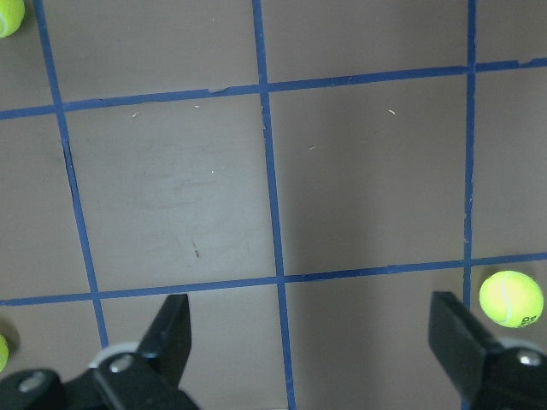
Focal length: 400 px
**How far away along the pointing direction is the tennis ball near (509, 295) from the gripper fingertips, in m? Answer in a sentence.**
The remaining forward travel before the fingers are even with the tennis ball near (509, 295) is 0.289 m.

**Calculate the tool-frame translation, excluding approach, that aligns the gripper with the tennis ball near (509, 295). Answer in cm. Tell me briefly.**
The gripper should go 24.8 cm right and 12.8 cm down.

